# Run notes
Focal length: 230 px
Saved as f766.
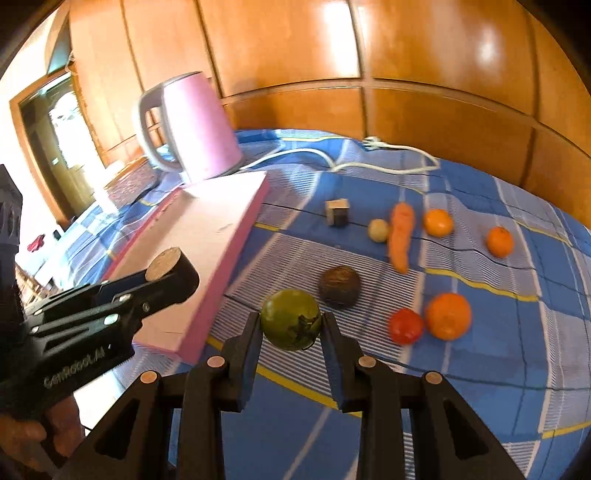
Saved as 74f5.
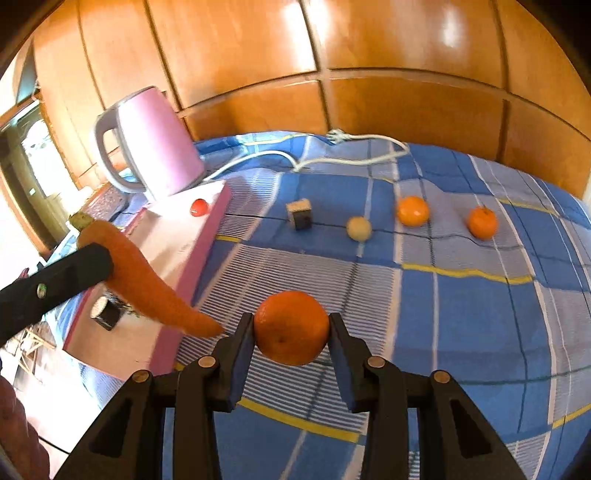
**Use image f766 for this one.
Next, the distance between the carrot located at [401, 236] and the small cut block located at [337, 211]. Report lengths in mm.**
80 millimeters

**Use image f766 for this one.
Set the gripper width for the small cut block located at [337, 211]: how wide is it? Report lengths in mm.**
28 millimeters

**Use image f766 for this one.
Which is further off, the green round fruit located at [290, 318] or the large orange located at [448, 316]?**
the large orange

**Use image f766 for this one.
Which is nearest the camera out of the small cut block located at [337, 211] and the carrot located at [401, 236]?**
the carrot

